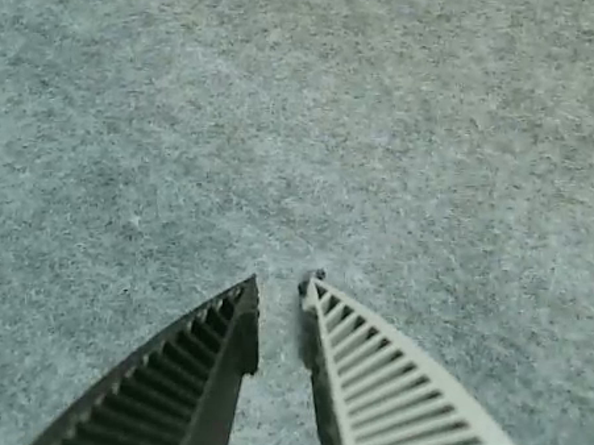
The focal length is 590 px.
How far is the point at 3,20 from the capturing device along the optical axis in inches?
10.26

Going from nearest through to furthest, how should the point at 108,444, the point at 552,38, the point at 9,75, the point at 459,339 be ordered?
the point at 108,444, the point at 459,339, the point at 9,75, the point at 552,38

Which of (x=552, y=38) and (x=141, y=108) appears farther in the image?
(x=552, y=38)

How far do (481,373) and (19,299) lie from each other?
0.545 ft

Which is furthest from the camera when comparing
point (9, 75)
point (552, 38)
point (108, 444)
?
point (552, 38)

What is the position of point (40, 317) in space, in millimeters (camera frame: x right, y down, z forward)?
(-91, 34, 208)

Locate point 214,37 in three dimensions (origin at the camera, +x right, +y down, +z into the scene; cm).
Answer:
(-3.8, -8.5, 26.9)

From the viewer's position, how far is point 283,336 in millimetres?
213

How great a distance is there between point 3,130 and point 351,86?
0.485ft

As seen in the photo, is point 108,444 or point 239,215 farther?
point 239,215

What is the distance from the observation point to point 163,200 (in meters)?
0.231

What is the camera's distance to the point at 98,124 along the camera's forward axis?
0.798 feet

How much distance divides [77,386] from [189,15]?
0.558ft

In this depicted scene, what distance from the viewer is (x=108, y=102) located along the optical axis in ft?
0.815

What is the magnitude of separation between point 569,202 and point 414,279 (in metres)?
0.078

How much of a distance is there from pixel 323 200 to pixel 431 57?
94mm

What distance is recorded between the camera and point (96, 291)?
0.701 ft

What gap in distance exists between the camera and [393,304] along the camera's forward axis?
22.2cm

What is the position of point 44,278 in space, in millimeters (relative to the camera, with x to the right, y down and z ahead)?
(-92, 20, 214)

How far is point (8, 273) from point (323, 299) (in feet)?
0.459

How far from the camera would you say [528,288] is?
0.758 ft

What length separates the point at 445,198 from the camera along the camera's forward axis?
24.4 centimetres

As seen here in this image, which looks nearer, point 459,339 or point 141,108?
point 459,339
